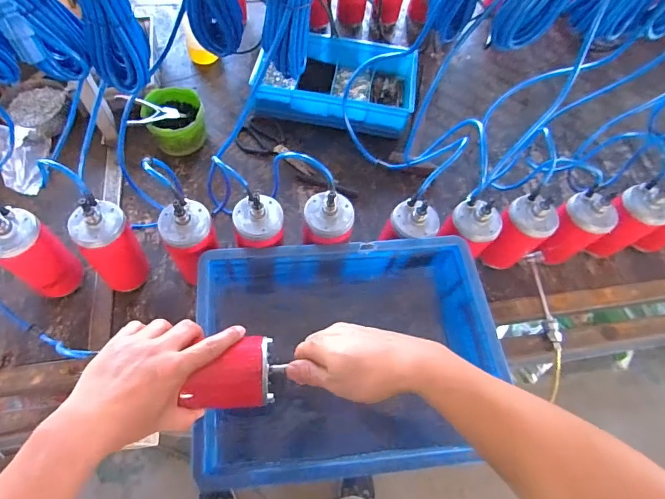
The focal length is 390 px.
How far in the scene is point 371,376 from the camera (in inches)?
14.33

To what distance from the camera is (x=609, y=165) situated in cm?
90.5

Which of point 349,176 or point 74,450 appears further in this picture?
point 349,176

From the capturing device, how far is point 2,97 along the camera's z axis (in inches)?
30.03

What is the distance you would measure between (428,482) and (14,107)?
1466 millimetres

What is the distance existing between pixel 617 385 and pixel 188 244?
1344mm

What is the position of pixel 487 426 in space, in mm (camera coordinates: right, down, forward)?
(125, 145, 340)

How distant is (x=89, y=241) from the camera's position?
50.5cm

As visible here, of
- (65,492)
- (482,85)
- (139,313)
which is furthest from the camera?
(482,85)

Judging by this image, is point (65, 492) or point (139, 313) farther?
point (139, 313)

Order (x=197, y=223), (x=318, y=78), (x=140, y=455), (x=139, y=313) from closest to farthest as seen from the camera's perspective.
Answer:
(x=197, y=223) → (x=139, y=313) → (x=318, y=78) → (x=140, y=455)

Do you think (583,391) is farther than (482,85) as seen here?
Yes

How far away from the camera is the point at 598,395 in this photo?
51.41 inches

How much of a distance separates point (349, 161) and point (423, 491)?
1.037m

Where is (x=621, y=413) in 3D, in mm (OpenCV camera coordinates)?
(858, 489, 1277)

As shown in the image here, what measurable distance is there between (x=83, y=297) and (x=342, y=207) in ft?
1.516

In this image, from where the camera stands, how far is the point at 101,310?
636mm

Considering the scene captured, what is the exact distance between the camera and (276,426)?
59.2cm

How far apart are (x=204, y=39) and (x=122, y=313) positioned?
0.457 meters

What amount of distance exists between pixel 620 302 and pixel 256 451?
0.710m

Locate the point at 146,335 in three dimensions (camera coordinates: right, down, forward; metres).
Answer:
(-0.198, 0.090, 0.402)

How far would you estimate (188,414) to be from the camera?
1.370 ft

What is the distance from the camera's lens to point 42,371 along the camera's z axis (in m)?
0.590
